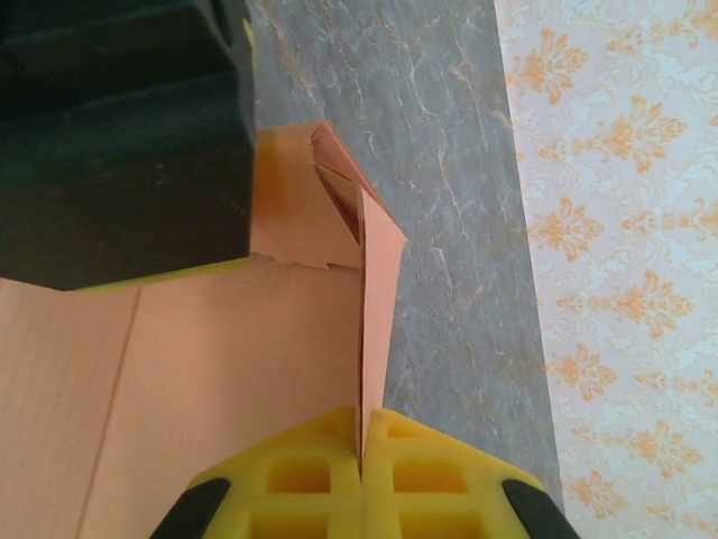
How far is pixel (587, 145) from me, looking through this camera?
14.6 in
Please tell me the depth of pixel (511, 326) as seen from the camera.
15.3 in
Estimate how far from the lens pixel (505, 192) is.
15.2 in
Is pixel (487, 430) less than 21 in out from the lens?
yes
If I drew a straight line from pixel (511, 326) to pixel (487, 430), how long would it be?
3.6 in
